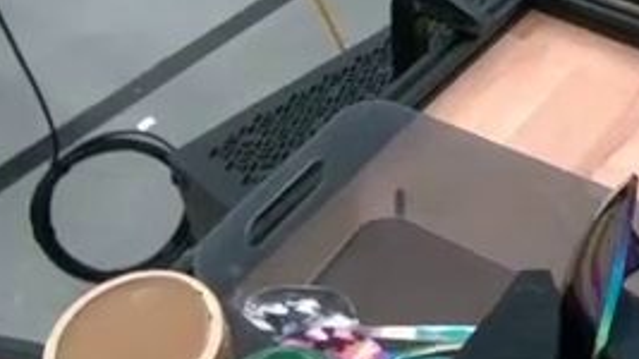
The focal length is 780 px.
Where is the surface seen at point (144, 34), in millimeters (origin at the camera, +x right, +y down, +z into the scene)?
(-431, -372, 2105)

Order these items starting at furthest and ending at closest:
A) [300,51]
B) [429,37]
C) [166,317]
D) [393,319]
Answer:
[300,51] > [429,37] > [393,319] > [166,317]

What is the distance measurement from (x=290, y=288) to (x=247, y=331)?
0.102ft

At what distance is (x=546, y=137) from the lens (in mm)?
492

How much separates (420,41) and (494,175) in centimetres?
20.3

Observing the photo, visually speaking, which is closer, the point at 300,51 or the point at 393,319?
the point at 393,319

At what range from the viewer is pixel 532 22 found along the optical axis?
0.579 m

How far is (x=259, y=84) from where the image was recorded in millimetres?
1920

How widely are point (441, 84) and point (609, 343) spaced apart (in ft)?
1.514

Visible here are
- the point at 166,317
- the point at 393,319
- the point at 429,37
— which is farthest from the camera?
the point at 429,37

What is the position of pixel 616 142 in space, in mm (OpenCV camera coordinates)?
(193, -24, 480)

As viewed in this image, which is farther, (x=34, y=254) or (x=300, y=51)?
(x=300, y=51)

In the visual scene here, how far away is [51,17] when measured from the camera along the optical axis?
2.190m

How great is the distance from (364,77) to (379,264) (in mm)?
192

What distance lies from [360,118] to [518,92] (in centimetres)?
17.3

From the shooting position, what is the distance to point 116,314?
0.289m

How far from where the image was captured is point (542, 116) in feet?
1.662

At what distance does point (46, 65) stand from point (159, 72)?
0.279m

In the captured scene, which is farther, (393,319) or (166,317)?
(393,319)

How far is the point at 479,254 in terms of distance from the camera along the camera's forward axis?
0.426 m

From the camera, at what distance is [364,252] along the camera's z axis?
0.438 m

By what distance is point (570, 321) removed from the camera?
0.285 feet

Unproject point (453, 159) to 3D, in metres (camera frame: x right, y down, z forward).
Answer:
(0.070, -0.011, 0.399)
